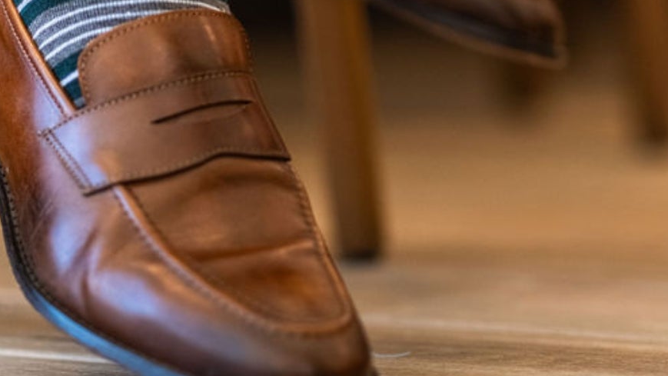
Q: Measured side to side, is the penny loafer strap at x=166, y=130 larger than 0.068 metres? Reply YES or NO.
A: NO
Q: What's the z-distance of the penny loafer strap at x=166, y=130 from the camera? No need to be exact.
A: 1.2 metres
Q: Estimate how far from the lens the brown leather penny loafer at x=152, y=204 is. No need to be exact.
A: 1.2 metres
